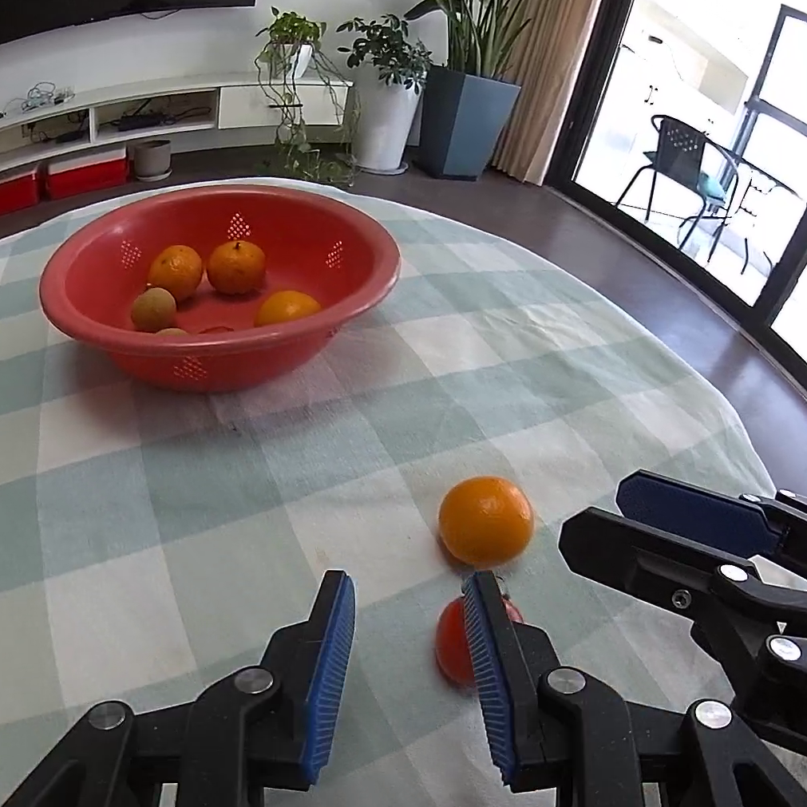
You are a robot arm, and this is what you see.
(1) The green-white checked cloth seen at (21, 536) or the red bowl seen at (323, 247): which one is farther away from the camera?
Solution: red bowl
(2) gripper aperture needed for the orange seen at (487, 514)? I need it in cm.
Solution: 3.8
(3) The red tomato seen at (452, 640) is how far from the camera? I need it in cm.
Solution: 15.3
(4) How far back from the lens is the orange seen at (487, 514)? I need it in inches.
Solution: 7.2
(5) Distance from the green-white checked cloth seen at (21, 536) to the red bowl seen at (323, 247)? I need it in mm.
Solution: 243
